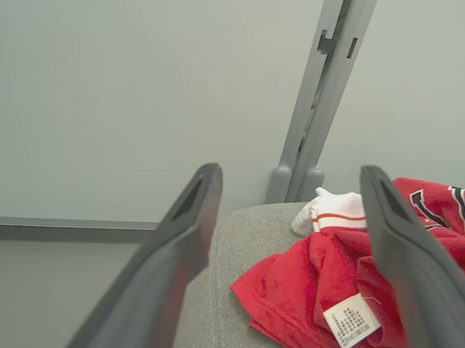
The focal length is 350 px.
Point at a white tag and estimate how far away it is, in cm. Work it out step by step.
Location: (352, 321)
Endpoints: (332, 332), (370, 310)
Apparent size = √((370 - 332)² + (332 - 310)²) = 44 px
Real size ≈ 2.9 cm
Depth = focal length × real size / apparent size = 350 × 2.9 / 44 = 23.1 cm
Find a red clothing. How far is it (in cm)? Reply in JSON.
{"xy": [337, 259], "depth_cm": 25.5}
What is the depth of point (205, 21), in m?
0.51
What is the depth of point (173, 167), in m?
0.63
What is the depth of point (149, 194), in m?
0.65
